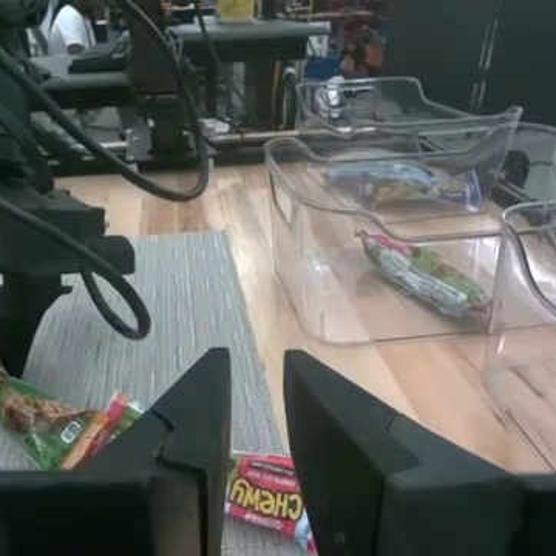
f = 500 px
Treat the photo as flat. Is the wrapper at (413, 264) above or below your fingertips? above
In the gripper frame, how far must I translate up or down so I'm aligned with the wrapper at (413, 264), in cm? 6.2cm down
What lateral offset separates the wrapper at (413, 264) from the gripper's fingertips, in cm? 13.7cm right
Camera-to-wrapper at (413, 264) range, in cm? 36.4cm
